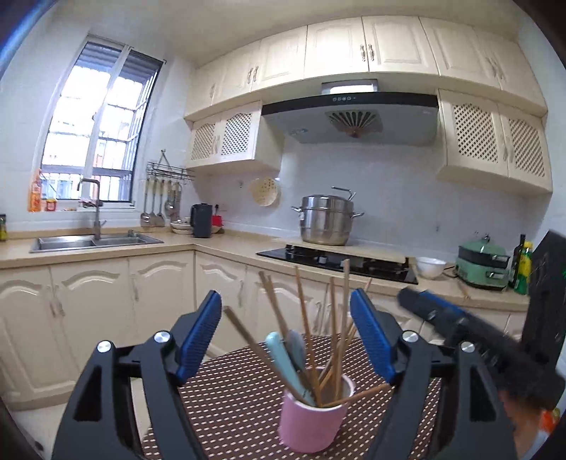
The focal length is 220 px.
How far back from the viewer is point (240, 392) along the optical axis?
0.970 feet

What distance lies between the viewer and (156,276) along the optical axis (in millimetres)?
995

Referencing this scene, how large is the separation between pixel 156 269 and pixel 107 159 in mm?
1312

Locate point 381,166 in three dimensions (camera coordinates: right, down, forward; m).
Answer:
(0.601, -0.431, 1.192)

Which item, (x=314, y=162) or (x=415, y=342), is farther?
(x=314, y=162)

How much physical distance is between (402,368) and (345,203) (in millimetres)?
1035

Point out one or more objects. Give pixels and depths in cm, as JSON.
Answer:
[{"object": "pale blue handle", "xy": [283, 361], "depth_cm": 20.1}, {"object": "steel pot", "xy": [327, 221], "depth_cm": 104.2}, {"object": "stove", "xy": [336, 260], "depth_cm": 95.1}, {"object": "pink cup", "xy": [312, 421], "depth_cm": 16.9}]

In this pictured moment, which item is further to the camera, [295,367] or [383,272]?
[383,272]

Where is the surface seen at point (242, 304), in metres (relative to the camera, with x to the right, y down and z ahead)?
(-0.212, 0.349, 1.052)

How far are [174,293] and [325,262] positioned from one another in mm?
856

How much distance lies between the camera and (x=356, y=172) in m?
1.281

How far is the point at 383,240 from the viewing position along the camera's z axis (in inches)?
47.82

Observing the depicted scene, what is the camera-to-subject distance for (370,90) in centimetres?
85.5

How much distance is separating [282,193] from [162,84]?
4.622 feet

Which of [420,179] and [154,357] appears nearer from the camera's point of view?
[154,357]

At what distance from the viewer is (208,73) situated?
4.479 feet

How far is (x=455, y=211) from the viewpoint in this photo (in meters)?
0.968

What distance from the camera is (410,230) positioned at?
112.8 cm
